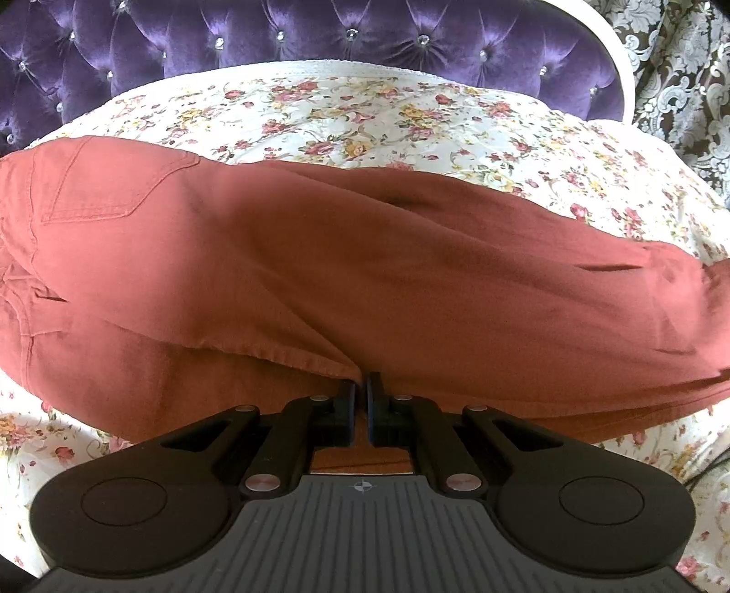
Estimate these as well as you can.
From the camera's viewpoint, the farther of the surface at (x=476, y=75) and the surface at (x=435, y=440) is the surface at (x=476, y=75).
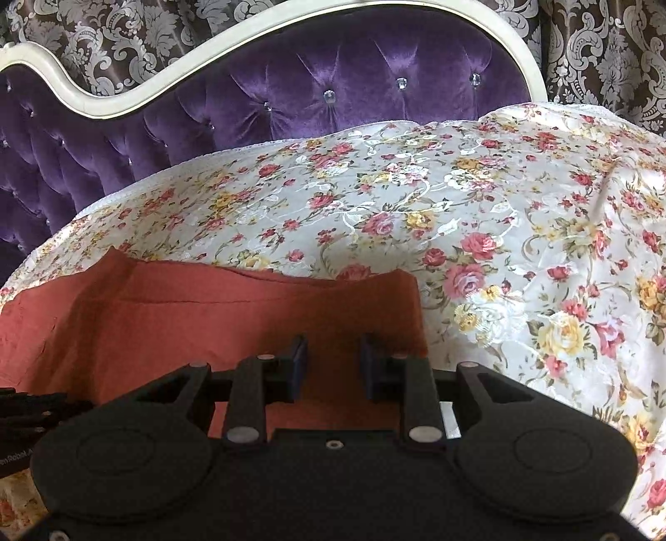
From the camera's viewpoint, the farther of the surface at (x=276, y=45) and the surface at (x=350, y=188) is the surface at (x=276, y=45).
